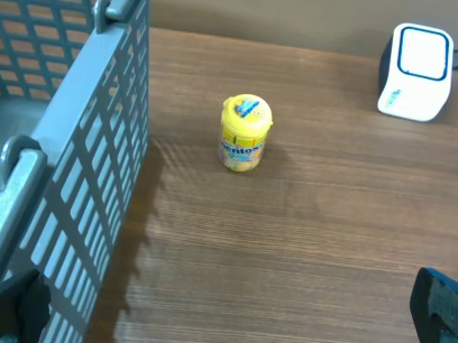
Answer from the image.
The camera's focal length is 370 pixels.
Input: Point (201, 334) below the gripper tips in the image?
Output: Yes.
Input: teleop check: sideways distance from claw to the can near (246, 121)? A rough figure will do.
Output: Right: 17 millimeters.
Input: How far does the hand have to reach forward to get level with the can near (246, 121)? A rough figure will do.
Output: 308 millimeters.
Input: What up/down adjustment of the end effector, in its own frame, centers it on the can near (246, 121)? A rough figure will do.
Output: Down: 66 millimeters.
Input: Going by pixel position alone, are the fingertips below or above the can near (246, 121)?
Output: Below.
